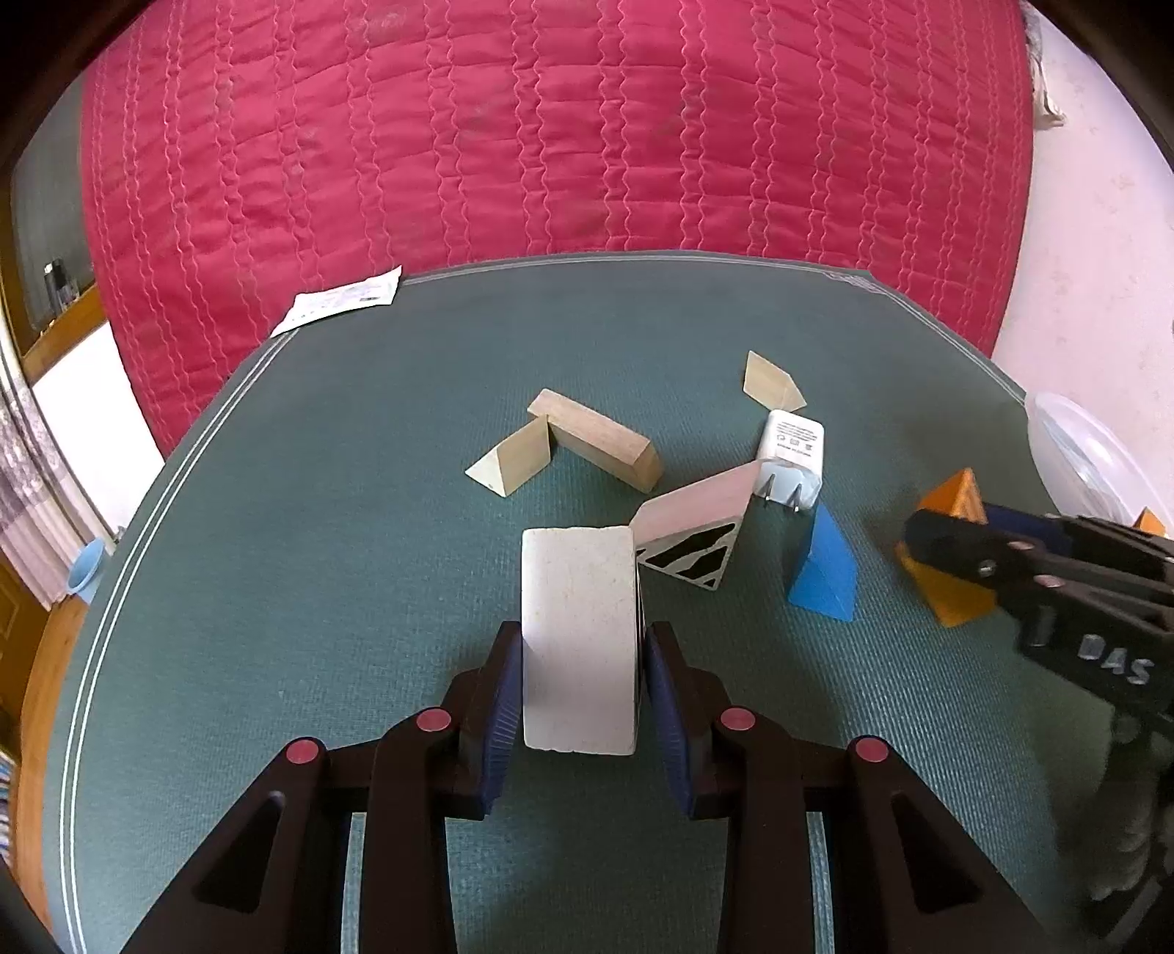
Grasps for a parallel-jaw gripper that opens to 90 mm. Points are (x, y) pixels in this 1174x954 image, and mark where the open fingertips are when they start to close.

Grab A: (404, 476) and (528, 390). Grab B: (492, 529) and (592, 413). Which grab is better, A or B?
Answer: B

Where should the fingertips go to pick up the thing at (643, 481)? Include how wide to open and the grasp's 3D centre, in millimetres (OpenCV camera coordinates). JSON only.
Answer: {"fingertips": [[473, 451], [665, 497]], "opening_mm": 90, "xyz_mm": [-12, -19, 191]}

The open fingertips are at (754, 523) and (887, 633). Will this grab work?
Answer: No

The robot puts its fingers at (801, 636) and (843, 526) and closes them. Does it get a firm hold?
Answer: Yes

